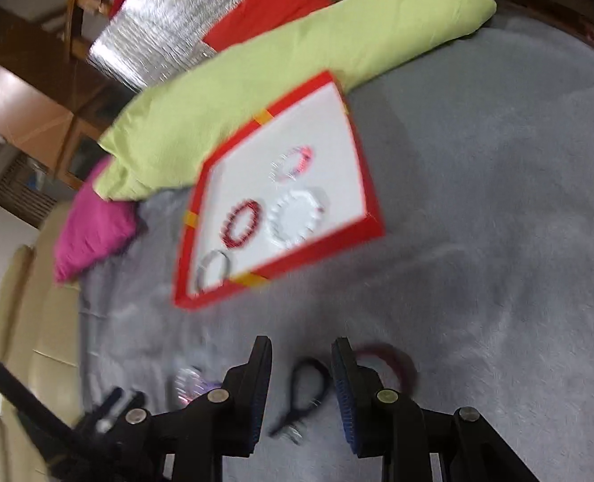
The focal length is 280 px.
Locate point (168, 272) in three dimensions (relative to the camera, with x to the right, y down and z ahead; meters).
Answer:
(-0.217, 0.048, 0.425)

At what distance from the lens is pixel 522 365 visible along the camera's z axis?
102 mm

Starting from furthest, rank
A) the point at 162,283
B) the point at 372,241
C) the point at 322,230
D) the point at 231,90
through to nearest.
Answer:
1. the point at 162,283
2. the point at 231,90
3. the point at 322,230
4. the point at 372,241

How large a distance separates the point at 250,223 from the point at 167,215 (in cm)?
35.6

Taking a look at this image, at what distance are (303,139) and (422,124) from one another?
0.143 meters

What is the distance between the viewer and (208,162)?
1.484 feet

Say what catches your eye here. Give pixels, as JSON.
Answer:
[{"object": "beige sofa", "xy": [25, 315]}, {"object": "black cord bracelet", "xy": [305, 388]}, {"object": "dark red ring", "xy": [390, 359]}]

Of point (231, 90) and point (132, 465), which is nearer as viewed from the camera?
point (132, 465)

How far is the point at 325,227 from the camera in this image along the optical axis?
23.4cm

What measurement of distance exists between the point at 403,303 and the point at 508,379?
8.6 cm

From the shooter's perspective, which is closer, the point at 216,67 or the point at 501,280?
the point at 501,280

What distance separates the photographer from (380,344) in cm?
16.3

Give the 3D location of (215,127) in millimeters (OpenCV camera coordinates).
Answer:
(-135, -193, 420)

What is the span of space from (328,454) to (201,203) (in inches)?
15.08

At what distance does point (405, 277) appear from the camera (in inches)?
6.88

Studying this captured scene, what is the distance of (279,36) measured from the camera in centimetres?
33.9

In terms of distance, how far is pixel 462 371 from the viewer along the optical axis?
4.85 inches

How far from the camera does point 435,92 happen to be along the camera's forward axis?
0.241m
